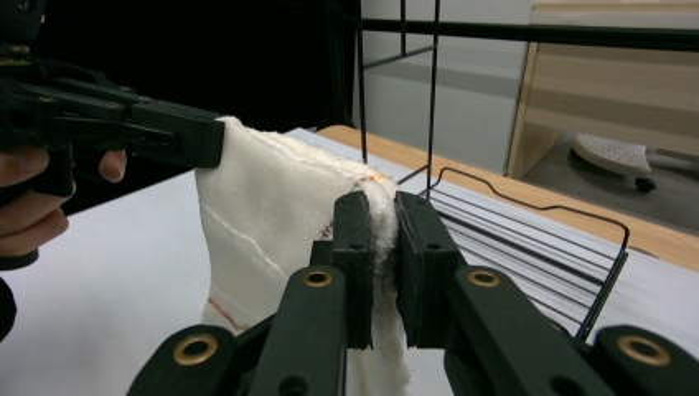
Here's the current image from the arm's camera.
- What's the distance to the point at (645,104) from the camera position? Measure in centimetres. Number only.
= 113.3
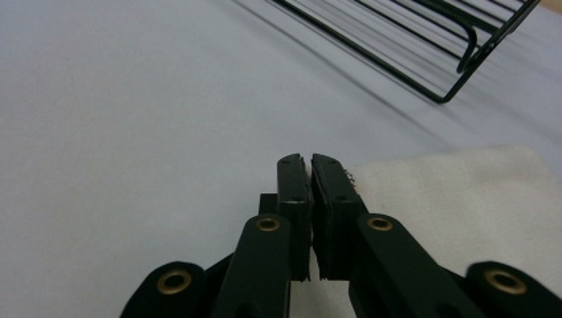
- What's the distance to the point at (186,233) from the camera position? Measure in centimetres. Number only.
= 12.8
